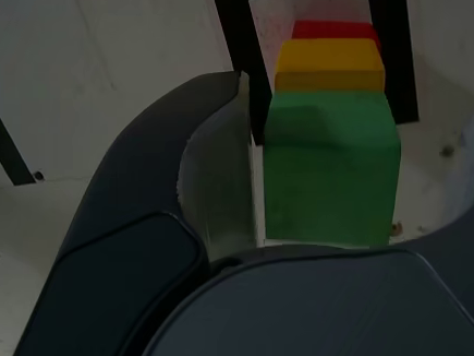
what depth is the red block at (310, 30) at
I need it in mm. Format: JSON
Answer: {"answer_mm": 224}
